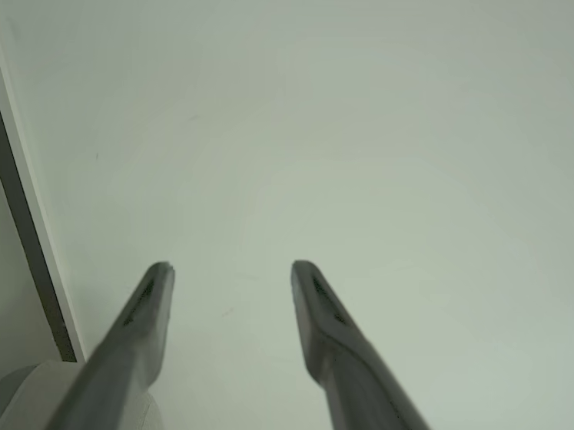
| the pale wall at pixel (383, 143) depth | 67.3 centimeters |
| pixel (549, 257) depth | 79.9 centimeters |
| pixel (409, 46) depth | 60.5 centimeters |
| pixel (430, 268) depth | 80.0 centimeters |
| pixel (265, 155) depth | 66.6 centimeters |
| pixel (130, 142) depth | 63.5 centimeters |
